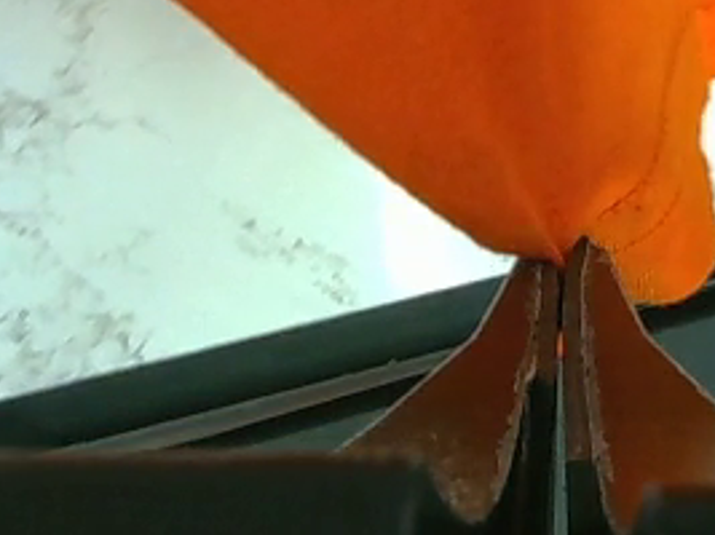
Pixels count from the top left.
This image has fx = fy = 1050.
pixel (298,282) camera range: 0.297 m
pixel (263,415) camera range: 0.312 m
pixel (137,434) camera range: 0.305 m
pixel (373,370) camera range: 0.318 m
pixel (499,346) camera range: 0.106 m
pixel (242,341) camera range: 0.300 m
